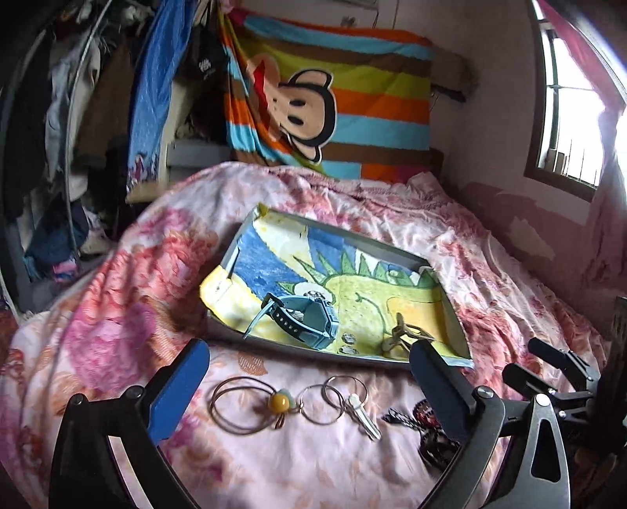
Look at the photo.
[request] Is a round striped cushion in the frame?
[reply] No
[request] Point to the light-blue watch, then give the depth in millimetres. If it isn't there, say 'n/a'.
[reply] (310,317), 265 mm
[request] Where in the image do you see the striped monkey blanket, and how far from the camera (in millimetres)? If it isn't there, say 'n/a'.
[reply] (333,105), 1310 mm
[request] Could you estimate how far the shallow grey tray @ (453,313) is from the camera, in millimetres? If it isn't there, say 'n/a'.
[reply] 348 mm
